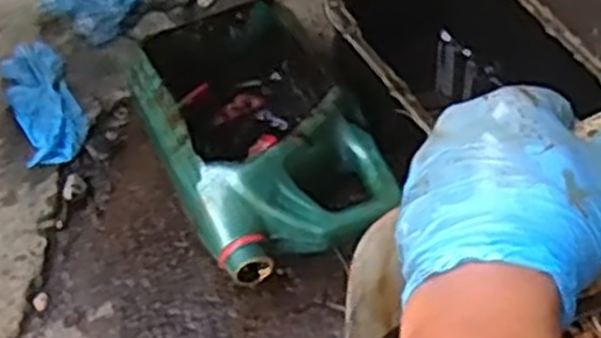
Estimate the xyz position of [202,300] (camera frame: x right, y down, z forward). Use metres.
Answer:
(-0.093, 0.124, 0.832)

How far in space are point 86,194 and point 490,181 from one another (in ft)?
2.143

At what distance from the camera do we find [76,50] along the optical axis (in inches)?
39.90

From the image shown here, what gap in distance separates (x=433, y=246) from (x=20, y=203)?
25.44 inches

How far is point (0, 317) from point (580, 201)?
0.627m

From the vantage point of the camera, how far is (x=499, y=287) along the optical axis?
29.2cm

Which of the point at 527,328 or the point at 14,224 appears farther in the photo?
the point at 14,224

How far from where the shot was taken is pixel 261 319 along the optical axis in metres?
0.814

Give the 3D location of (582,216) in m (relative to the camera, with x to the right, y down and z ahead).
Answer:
(0.104, 0.018, 0.329)

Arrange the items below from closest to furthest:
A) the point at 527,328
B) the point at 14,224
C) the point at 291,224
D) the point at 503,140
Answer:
the point at 527,328 → the point at 503,140 → the point at 291,224 → the point at 14,224

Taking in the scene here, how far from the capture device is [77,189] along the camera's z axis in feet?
2.964

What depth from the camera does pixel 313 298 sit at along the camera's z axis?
82.1 cm

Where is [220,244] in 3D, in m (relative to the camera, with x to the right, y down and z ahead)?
(-0.071, 0.067, 0.782)

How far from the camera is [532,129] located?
34.3 cm

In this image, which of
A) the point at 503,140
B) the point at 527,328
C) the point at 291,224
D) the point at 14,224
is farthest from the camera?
the point at 14,224

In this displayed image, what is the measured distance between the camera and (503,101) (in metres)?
0.354

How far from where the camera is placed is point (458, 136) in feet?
1.170

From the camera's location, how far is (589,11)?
109.0 cm

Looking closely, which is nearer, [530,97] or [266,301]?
[530,97]

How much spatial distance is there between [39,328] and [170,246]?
0.481ft

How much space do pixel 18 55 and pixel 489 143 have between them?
757 millimetres

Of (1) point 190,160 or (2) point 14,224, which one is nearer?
(1) point 190,160
